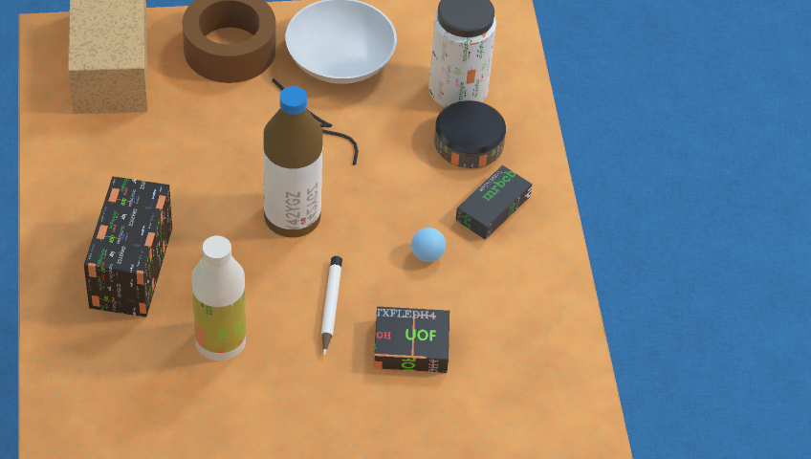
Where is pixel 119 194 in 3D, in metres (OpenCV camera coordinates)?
(-0.322, -0.039, 2.282)

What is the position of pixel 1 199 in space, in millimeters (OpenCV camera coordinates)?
(-710, -53, 3567)

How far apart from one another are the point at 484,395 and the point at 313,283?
24.2 centimetres

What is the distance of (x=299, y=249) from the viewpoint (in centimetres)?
234.9

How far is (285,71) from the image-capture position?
252.3cm

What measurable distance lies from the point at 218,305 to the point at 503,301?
345 mm

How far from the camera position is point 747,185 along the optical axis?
366.9 centimetres

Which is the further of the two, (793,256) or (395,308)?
(793,256)

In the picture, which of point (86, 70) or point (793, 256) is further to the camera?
point (793, 256)

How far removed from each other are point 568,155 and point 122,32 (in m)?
1.407

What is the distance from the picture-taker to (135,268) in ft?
7.280

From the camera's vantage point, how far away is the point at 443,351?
2.236 meters

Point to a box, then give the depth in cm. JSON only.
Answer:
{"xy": [108, 55], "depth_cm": 241.9}

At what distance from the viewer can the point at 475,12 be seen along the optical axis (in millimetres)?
2400

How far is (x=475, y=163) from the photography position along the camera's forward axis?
242.8 cm

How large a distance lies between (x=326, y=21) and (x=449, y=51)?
8.47 inches

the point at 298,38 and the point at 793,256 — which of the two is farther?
the point at 793,256

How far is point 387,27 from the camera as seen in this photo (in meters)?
2.534
